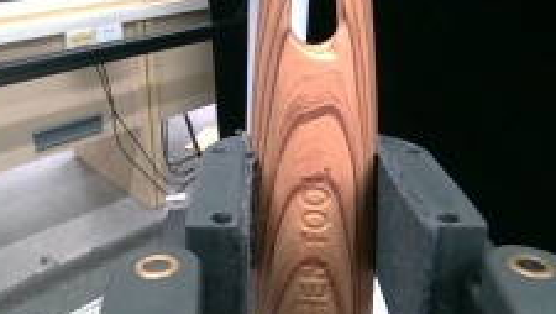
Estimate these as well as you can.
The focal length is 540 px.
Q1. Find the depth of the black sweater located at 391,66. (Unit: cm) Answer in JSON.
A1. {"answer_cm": null}

